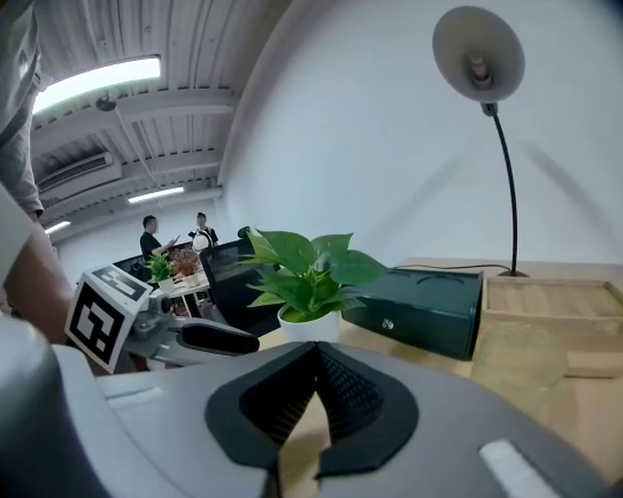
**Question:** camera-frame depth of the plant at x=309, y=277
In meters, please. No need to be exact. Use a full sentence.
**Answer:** From the lens, the plant at x=309, y=277 is about 0.23 meters away.

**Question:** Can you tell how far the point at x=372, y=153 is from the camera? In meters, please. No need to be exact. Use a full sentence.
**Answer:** The camera is separated from the point at x=372, y=153 by 0.71 meters.

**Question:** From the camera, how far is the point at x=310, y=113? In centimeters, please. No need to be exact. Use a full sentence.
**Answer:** Measured from the camera, the point at x=310, y=113 is 95 centimeters away.

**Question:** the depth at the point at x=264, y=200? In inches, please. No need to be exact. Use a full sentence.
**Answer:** In this image, the depth of the point at x=264, y=200 is roughly 70 inches.

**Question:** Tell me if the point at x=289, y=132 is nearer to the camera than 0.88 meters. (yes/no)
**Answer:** no

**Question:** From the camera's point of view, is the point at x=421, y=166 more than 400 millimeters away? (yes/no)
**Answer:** yes

